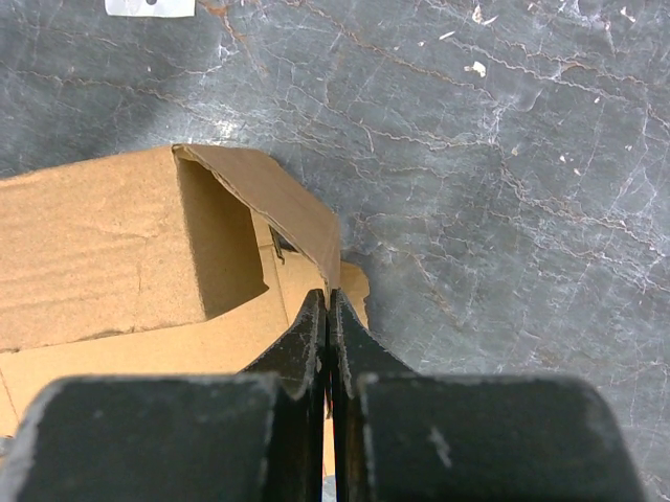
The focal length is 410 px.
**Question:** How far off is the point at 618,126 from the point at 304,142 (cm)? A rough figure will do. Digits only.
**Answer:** 16

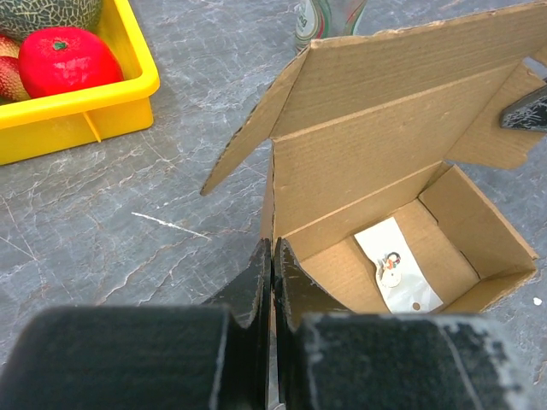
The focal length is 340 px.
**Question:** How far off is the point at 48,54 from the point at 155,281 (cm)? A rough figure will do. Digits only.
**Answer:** 19

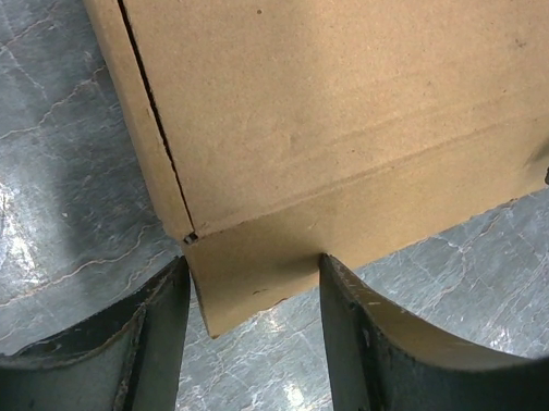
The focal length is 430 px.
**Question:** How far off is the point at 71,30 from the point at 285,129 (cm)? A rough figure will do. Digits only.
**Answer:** 8

